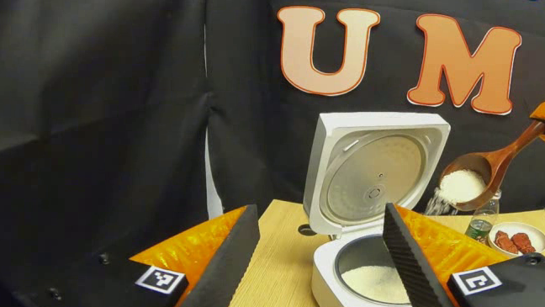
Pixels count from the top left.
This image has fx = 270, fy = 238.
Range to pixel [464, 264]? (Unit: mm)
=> Close to 79 mm.
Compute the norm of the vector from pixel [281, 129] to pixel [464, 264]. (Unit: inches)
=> The distance is about 33.9 in.
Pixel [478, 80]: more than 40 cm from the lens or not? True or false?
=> True
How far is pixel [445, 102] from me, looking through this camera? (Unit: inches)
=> 25.5 in, roughly.
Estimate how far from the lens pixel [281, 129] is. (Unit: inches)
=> The camera is 36.5 in from pixel [281, 129].
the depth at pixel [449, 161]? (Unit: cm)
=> 70.4 cm.
